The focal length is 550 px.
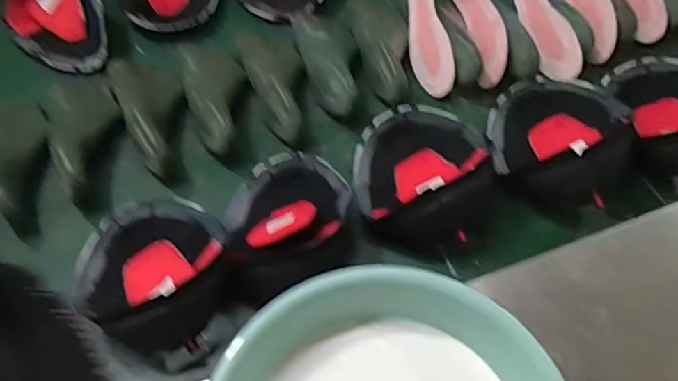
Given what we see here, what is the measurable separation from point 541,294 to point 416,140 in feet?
0.830

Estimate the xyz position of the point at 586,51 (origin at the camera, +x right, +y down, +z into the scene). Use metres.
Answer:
(0.379, -0.213, 0.848)

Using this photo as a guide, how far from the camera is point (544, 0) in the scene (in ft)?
2.793

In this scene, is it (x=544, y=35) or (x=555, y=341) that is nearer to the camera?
(x=555, y=341)

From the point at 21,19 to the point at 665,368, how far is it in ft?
3.317

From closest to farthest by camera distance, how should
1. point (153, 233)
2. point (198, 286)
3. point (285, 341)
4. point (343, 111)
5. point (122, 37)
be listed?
point (285, 341), point (198, 286), point (153, 233), point (343, 111), point (122, 37)

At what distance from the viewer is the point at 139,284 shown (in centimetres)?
61.6

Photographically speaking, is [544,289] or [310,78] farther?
[310,78]

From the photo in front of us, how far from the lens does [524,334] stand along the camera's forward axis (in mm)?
503

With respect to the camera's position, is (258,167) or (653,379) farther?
(258,167)

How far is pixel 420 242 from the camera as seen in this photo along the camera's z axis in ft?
2.207

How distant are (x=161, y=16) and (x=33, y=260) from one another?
1.510 ft

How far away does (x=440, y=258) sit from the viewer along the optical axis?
2.216 feet

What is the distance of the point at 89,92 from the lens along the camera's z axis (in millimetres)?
817

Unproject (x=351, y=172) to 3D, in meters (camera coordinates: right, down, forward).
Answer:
(0.016, -0.025, 0.753)

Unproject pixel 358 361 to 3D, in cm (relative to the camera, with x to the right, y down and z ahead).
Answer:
(1.9, 16.4, 52.7)

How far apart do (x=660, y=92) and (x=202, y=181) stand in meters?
0.658

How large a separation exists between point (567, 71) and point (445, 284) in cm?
46.3

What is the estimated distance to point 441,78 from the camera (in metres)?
0.823

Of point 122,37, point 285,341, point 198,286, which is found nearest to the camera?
point 285,341

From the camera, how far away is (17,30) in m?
0.870

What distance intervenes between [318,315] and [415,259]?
20.4 cm

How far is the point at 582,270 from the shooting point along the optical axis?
643mm
